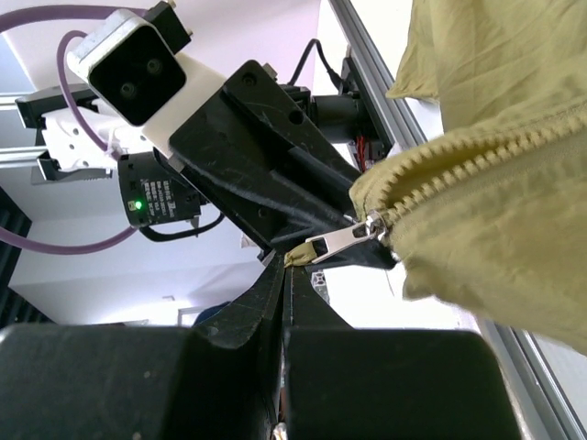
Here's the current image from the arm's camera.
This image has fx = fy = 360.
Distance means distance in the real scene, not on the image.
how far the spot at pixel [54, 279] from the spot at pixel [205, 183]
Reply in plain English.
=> As the crow flies, the spot at pixel [54, 279] to the spot at pixel [205, 183] is 283.5 cm.
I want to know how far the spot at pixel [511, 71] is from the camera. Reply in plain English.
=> The distance from the camera to the spot at pixel [511, 71] is 20.5 cm.
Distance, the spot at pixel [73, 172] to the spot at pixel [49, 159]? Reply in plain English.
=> The segment joining the spot at pixel [73, 172] and the spot at pixel [49, 159] has a length of 2.7 cm.
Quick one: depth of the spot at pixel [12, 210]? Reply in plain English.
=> The spot at pixel [12, 210] is at a depth of 249.6 cm.
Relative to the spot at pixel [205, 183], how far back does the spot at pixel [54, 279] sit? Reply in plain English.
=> Taking the spot at pixel [205, 183] as the reference, the spot at pixel [54, 279] is farther away by 226.0 cm.
